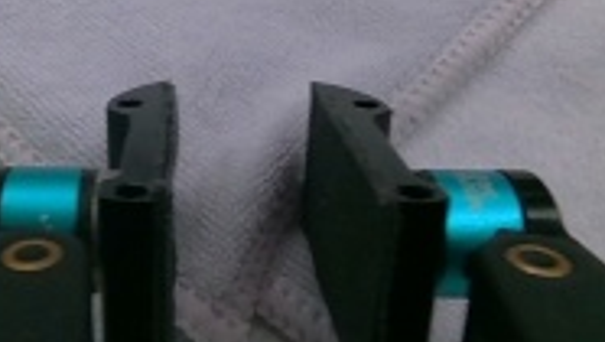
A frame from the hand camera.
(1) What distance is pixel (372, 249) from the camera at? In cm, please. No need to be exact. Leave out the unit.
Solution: 8
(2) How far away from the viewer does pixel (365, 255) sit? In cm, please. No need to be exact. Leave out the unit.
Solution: 8
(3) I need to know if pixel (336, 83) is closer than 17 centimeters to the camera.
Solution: Yep.
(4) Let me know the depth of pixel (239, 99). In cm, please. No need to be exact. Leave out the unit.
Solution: 11
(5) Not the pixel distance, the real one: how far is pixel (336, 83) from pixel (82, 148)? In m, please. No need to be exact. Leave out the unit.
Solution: 0.04
